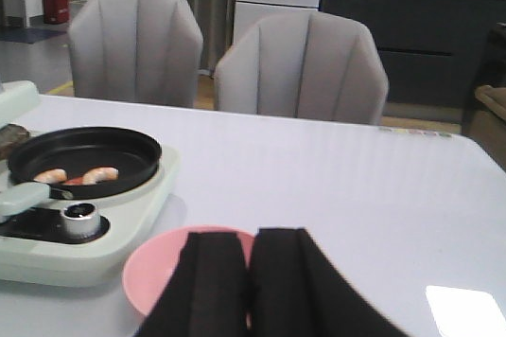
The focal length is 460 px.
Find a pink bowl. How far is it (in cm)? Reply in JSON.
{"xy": [149, 266], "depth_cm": 38.9}
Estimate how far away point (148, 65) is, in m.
1.834
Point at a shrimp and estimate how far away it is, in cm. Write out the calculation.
Pixel: (99, 174)
Edges: (82, 178), (117, 171)
Apparent size = √((117 - 82)² + (178 - 171)²) = 36 px
True size ≈ 3.7 cm
Distance from the camera = focal length · true size / apparent size = 460 · 3.7 / 36 = 47.3 cm
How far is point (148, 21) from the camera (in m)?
1.805
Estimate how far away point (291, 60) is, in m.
1.375
